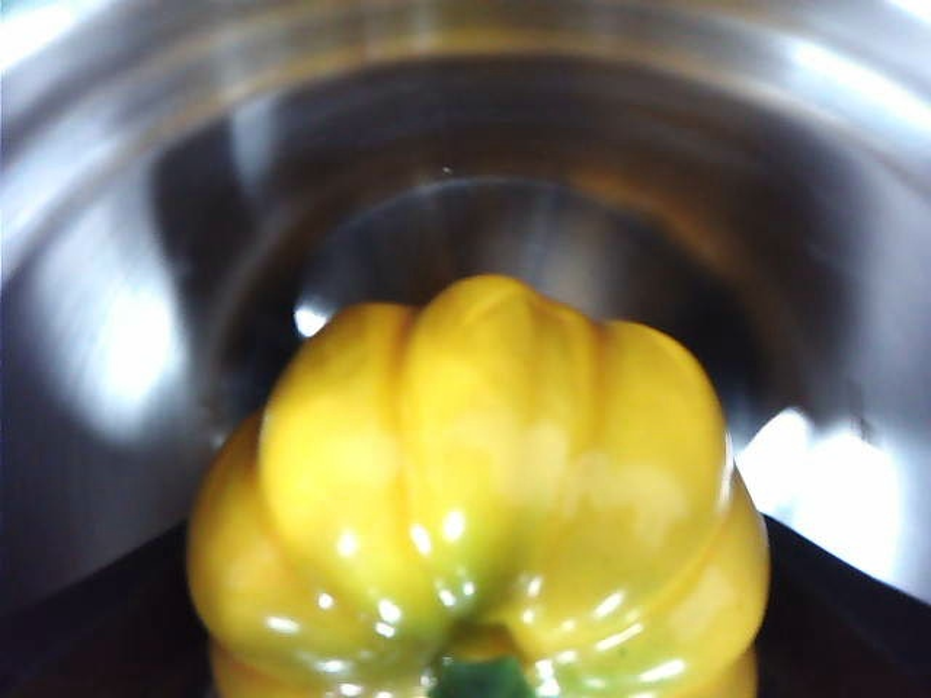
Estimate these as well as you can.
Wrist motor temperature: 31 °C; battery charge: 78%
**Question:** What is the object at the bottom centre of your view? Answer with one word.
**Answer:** Pepper

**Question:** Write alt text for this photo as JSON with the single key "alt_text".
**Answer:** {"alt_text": "A glossy yellow bell pepper with a green stem, seen close up against the inside of a shiny metal container."}

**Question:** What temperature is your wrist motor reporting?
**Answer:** 31 °C

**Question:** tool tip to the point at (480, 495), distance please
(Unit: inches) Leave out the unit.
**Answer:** 2.2

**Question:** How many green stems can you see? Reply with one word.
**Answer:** One

